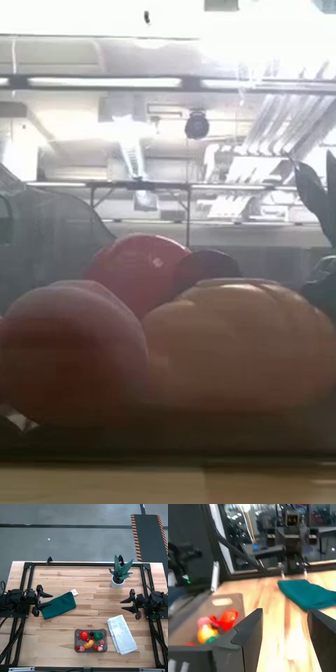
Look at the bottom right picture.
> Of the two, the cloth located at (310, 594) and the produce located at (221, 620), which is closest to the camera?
the produce
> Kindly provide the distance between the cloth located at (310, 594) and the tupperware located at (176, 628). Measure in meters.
0.389m
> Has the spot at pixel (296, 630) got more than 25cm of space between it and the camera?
yes
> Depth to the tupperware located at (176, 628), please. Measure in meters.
0.373m
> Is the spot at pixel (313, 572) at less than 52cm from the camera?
no
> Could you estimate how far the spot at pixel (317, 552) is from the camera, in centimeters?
343.8cm
